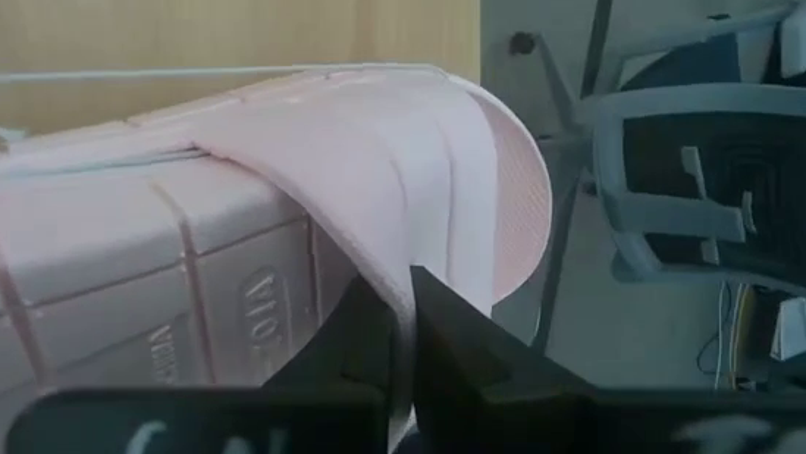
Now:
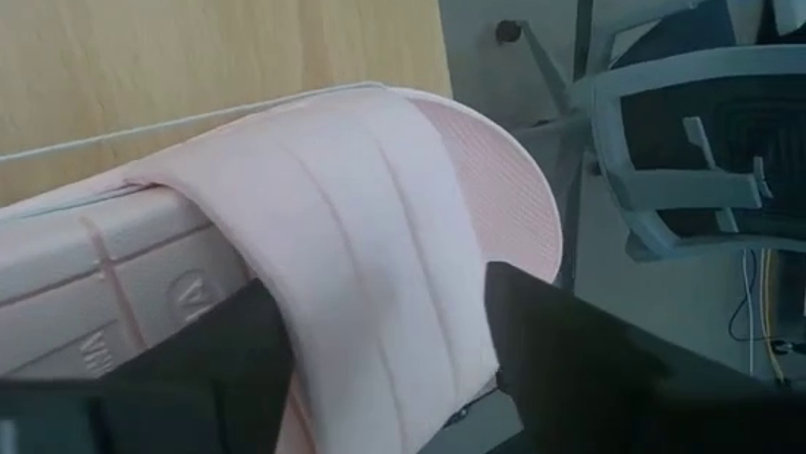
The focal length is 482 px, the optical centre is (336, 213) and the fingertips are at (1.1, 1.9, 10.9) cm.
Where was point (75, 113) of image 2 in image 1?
[132, 44]
